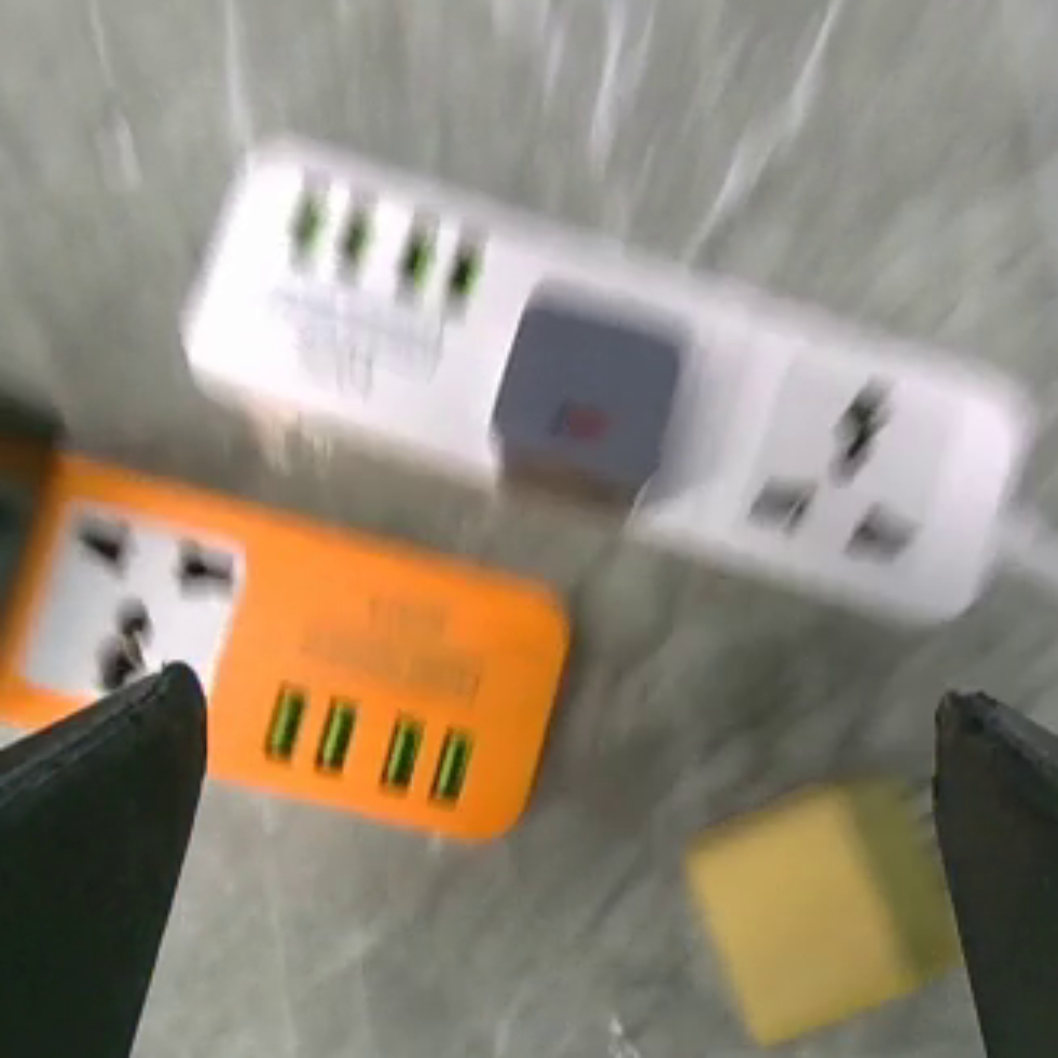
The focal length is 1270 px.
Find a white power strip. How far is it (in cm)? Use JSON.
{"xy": [839, 464], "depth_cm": 24.7}
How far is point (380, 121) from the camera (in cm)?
27.8
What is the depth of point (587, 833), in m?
0.266
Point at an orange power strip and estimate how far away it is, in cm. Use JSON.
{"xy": [380, 674], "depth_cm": 23.5}
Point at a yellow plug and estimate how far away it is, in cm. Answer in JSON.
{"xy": [820, 891], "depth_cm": 24.3}
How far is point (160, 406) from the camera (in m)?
0.267
